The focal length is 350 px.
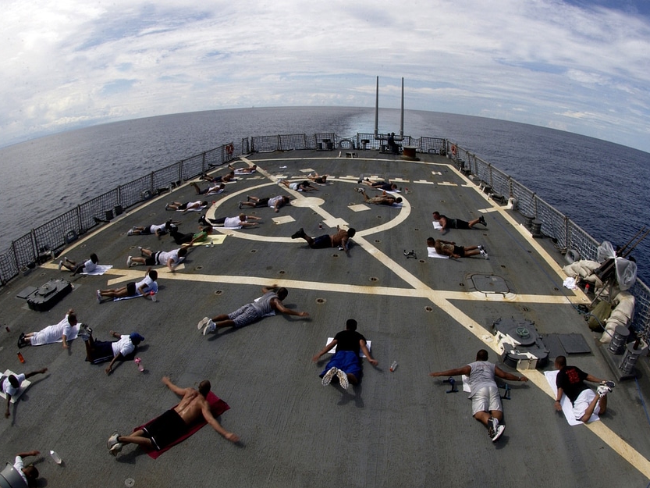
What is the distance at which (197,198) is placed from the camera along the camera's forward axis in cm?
2128

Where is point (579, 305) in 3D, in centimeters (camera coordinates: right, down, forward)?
(743, 180, 1032)

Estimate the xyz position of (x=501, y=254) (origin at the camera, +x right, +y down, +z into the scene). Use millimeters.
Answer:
(6845, 391, 13636)

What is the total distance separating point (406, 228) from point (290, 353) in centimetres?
952

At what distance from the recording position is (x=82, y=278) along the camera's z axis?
12.5 metres

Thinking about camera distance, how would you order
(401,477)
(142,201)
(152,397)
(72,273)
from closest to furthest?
(401,477)
(152,397)
(72,273)
(142,201)

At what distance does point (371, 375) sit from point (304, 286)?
14.2 ft

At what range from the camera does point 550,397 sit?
7.35 meters

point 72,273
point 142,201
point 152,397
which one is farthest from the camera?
point 142,201

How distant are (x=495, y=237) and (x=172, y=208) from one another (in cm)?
1650

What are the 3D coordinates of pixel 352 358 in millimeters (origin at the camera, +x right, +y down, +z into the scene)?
(620, 2634, 7956)

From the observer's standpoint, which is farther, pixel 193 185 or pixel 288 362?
pixel 193 185

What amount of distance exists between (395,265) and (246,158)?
23.6 metres

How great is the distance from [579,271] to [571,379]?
210 inches

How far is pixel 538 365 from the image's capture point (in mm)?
8105

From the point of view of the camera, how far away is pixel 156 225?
17.5m

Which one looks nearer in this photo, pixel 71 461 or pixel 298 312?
pixel 71 461

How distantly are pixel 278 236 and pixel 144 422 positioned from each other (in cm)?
971

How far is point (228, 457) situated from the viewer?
6086mm

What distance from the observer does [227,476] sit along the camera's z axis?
18.9 ft

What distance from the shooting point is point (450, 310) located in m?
10.2

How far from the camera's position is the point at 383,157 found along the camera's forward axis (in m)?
31.5

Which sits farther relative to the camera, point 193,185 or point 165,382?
point 193,185
